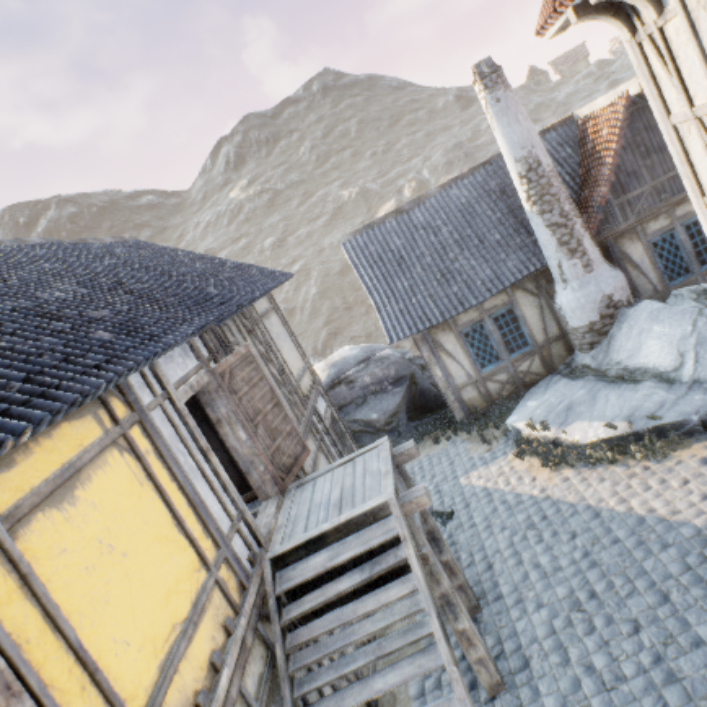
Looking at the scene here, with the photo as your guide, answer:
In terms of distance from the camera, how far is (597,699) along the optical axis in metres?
6.30

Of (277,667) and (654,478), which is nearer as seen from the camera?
(277,667)

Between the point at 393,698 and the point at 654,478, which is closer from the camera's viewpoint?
the point at 393,698

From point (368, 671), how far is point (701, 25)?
8.94m

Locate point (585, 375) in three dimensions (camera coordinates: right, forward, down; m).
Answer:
(5.72, 12.72, 0.49)

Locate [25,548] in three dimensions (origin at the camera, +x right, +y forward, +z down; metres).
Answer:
(-2.23, 3.76, 1.30)

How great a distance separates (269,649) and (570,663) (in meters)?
3.82

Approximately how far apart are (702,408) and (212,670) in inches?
348

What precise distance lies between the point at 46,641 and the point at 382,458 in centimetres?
459

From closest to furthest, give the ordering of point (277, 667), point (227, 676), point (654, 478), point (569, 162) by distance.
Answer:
point (227, 676)
point (277, 667)
point (654, 478)
point (569, 162)

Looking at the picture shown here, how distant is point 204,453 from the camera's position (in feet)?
21.6

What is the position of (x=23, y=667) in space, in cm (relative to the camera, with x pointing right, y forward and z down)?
(-196, 336, 185)

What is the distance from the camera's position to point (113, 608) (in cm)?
424

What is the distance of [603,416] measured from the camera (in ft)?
35.3

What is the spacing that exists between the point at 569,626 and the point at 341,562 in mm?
3531

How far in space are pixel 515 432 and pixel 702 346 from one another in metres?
4.45

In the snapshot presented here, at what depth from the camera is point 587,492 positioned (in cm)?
949

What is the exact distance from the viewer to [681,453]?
909cm

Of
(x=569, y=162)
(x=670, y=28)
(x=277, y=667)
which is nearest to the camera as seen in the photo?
(x=670, y=28)

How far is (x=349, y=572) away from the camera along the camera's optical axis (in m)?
6.15

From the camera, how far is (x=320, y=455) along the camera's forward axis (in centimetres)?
1130

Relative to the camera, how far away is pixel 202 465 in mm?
6509

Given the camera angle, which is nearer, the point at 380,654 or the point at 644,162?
the point at 380,654
